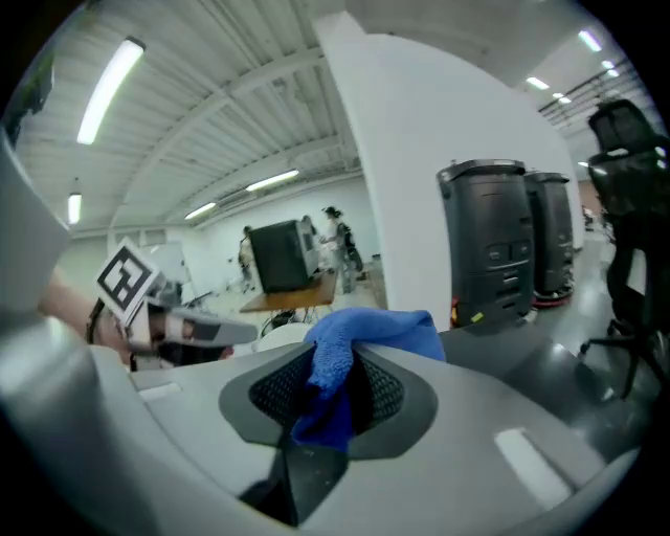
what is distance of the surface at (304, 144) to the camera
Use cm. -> 248.8cm
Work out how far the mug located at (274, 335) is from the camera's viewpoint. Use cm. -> 20.1cm
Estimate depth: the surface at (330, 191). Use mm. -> 4057mm
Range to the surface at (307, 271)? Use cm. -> 105.9cm
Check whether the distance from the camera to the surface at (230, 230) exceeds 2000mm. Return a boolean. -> true
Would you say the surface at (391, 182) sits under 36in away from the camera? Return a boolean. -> true
